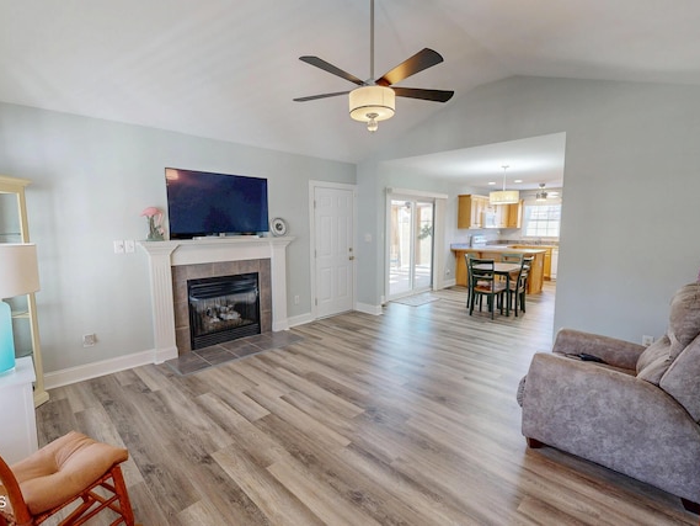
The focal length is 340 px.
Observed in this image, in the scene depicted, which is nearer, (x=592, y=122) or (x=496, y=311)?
(x=592, y=122)

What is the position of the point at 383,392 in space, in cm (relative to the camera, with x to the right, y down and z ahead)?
(30, 116, 300)

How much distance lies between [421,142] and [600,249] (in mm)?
2593

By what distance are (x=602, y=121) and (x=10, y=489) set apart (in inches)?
186

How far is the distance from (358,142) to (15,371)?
4325 millimetres

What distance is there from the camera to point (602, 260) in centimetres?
334

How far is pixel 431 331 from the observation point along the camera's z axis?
15.3ft

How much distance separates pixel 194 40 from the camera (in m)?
2.61

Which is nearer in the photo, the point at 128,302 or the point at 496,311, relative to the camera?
the point at 128,302

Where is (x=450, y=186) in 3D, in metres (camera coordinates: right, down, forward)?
(2.34, -1.76, 7.69)

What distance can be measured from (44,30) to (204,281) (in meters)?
2.56

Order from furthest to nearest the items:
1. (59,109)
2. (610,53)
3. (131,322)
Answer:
(131,322) > (59,109) > (610,53)

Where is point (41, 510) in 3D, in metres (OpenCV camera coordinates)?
(-1.20, 0.96, 1.34)

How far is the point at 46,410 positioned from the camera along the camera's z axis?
2800 millimetres

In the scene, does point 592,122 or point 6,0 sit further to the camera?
point 592,122

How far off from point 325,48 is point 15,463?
11.4 feet

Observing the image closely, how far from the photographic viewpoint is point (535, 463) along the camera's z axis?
81.5 inches

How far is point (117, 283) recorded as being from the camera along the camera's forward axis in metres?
3.51

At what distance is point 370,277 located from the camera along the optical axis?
5687 mm

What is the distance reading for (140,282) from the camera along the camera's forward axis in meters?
3.66

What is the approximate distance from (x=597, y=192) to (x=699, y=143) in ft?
2.59

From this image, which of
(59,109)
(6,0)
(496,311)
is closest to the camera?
(6,0)

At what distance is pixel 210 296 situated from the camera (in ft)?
13.8
